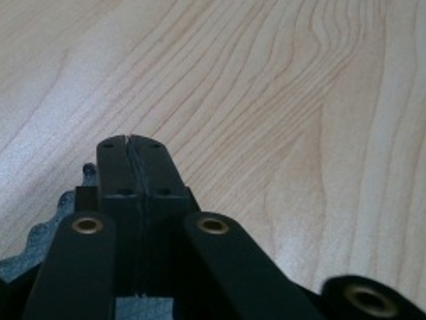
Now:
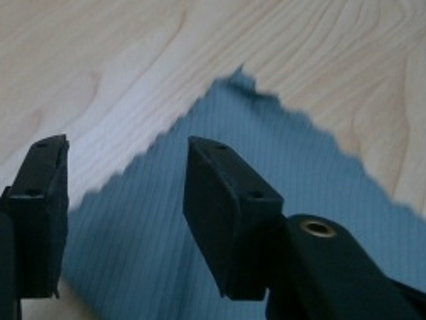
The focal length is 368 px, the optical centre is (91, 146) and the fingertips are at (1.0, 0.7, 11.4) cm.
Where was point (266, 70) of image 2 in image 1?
[166, 130]
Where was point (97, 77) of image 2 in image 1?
out of view
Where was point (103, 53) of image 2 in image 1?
out of view
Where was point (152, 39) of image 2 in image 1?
[21, 94]
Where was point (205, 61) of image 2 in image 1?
[91, 122]
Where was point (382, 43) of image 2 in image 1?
[297, 86]
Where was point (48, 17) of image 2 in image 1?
out of view
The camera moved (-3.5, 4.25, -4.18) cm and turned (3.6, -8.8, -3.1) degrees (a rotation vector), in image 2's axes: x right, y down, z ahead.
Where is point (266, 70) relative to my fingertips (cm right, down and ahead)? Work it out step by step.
Match in image 1: (166, 130)
Lens distortion: small
Without the rotation = (166, 130) rotated by (-3.6, 8.8, 3.1) degrees = (227, 159)
Parallax in y = 159 - 70 = 89 px
Pixels from centre = 159 - 146 = 13 px
Depth = (focal length * move down - pixels from centre * move ahead) / parallax = (368 * 4.25 - 13 * (-4.18)) / 89 = (1564 - (-54.34)) / 89 = 1618.34 / 89 = 18.2 cm
Right of the camera = (x - centre x) * depth / focal length = (266 - 91) * 18.2 / 368 = 8.7 cm
Down from the camera = (y - centre y) * depth / focal length = (70 - 146) * 18.2 / 368 = -3.8 cm
From the fingertips = (right, down, depth) - fingertips = (8.7, -3.8, 18.2) - (1.0, 0.7, 11.4) = (7.7, -4.5, 6.8) cm
Between the fingers? no
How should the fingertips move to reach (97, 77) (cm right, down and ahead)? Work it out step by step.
Match in image 1: out of view, so can't triangulate
Depth by eye: about 17.4 cm
Right of the camera = (x - centre x) * depth / focal length = (97 - 91) * 17.4 / 368 = 0.3 cm
Down from the camera = (y - centre y) * depth / focal length = (77 - 146) * 17.4 / 368 = -3.3 cm
From the fingertips = (right, down, depth) - fingertips = (0.3, -3.3, 17.4) - (1.0, 0.7, 11.4) = (-0.7, -4.0, 6.0) cm
Between the fingers? no
